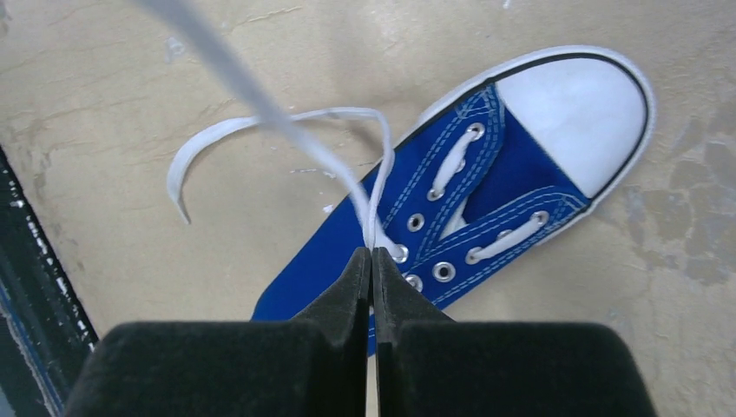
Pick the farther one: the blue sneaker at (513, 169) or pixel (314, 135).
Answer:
Pixel (314, 135).
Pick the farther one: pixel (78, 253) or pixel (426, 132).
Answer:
Pixel (78, 253).
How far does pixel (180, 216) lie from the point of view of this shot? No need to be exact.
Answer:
0.27 metres.
